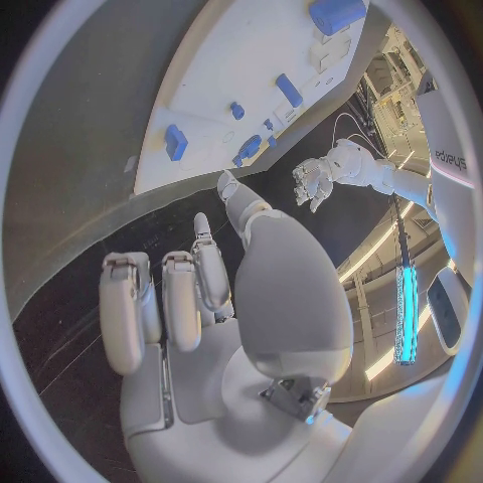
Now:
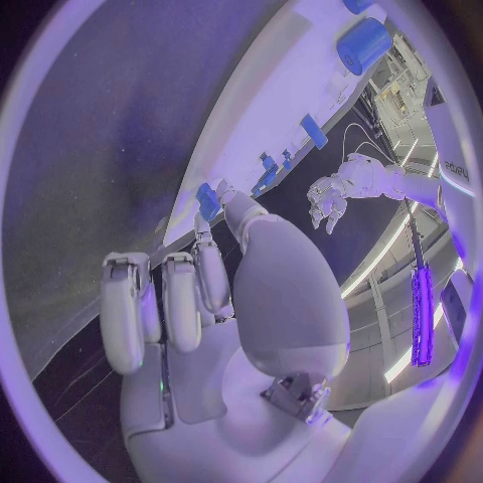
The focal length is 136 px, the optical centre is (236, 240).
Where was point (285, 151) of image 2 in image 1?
[266, 121]
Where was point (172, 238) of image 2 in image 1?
[144, 187]
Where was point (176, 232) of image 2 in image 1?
[147, 179]
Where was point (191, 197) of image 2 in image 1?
[159, 138]
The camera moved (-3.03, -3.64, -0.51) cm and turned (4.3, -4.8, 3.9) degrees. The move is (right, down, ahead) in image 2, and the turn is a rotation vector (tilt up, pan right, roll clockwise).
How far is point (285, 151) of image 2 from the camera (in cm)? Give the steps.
Match in image 1: (266, 121)
Lens distortion: too large to triangulate
Depth by eye ≈ 24.5 cm
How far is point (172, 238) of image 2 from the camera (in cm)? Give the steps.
Match in image 1: (144, 187)
Lens distortion: too large to triangulate
Depth by eye ≈ 18.1 cm
